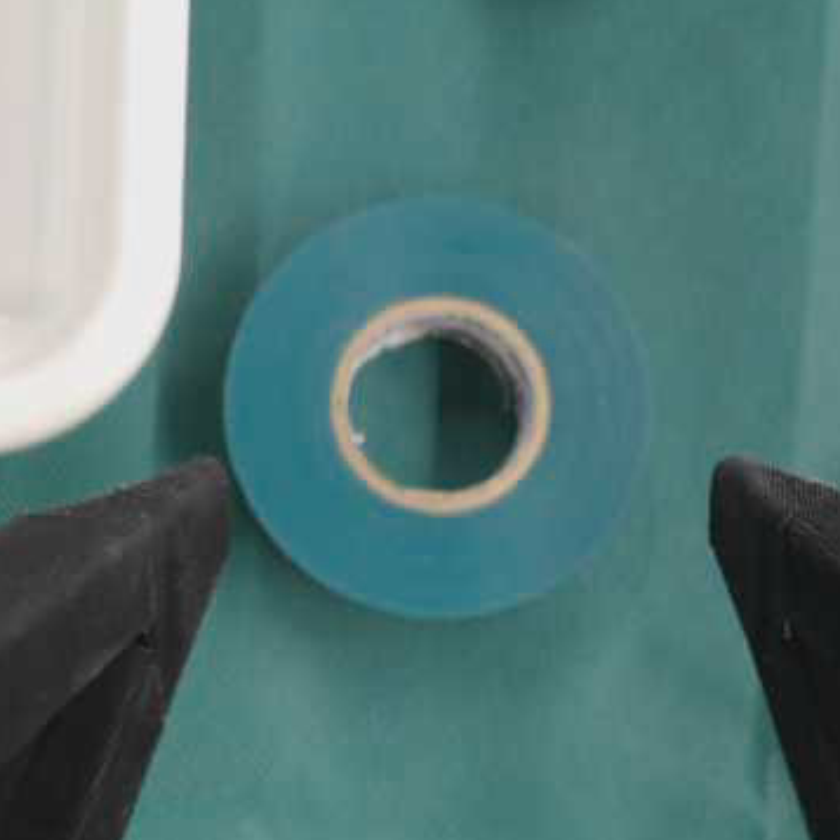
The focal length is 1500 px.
Is the width of the glossy blue roll seen at <403, 561> above 3 centimetres? Reply YES or NO.
Answer: YES
At what distance from the camera does the glossy blue roll seen at <403, 561> appear? Say it as you would aloud.
Answer: Twenty-five centimetres
